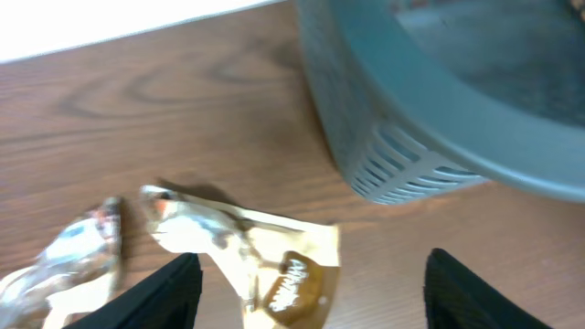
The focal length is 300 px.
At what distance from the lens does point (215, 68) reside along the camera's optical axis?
0.404m

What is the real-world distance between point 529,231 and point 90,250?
0.474 metres

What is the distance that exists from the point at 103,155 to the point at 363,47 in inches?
15.05

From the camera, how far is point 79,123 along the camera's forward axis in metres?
0.378

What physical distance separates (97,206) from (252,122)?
0.681 feet

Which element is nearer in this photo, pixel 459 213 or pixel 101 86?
pixel 459 213

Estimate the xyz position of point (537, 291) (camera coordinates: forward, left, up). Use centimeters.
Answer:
(31.5, -26.0, -13.5)

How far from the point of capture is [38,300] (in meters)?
0.273

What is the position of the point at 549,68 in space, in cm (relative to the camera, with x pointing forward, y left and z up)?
(37.1, -32.3, 12.2)

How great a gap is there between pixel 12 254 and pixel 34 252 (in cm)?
2.3

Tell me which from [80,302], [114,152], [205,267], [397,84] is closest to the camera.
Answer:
[397,84]

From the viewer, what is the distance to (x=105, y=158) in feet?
1.192

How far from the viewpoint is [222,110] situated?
384mm

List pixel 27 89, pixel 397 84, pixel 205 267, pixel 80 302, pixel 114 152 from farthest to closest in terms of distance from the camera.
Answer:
pixel 27 89
pixel 114 152
pixel 205 267
pixel 80 302
pixel 397 84

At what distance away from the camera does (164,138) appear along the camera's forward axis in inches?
14.64

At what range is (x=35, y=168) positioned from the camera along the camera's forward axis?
35.9 centimetres

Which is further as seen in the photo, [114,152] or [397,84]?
[114,152]

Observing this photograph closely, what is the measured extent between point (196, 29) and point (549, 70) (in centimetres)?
47.2

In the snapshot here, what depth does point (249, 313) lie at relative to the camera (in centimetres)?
25.3

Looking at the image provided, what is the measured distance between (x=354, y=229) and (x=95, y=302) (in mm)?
266

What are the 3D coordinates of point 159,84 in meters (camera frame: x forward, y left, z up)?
(0.397, 0.181, 0.108)

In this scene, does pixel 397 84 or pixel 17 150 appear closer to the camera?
pixel 397 84

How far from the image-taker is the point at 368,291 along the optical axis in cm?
31.5
